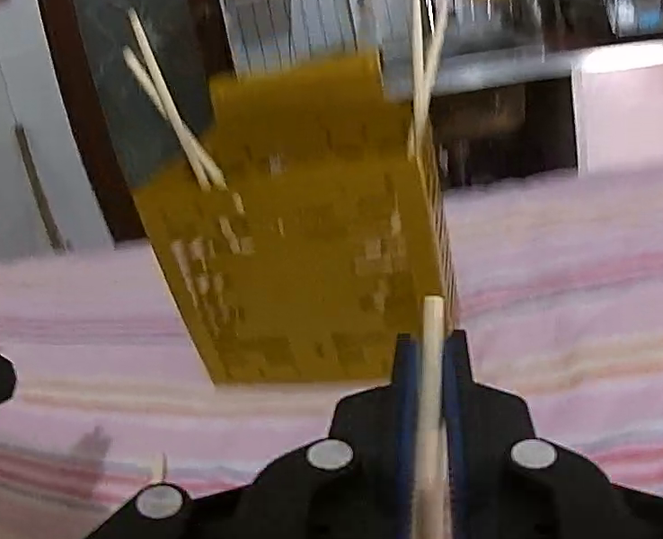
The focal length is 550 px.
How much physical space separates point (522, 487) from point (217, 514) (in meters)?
0.042

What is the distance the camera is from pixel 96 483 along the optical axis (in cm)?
27.9

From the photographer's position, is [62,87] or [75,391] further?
[62,87]

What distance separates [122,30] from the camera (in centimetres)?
152.4

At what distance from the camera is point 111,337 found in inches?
16.08

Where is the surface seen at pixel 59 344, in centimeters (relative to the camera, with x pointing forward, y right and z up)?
(41.3, -22.4, -6.6)

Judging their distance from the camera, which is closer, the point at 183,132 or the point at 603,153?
the point at 183,132

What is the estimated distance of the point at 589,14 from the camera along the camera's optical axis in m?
1.018

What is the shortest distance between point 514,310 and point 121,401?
0.841 feet

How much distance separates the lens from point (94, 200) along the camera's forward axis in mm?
1821

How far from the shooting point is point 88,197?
1.818 m

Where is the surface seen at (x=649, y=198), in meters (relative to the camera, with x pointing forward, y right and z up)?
(0.373, 0.243, 0.051)

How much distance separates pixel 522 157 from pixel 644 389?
41.39 inches

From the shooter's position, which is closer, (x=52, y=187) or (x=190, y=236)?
(x=190, y=236)

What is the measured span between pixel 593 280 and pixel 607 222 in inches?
2.82

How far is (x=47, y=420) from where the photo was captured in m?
0.335

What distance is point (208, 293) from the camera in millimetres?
297

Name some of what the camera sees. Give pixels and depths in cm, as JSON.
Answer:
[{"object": "holder", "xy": [300, 260], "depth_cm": 27.2}]
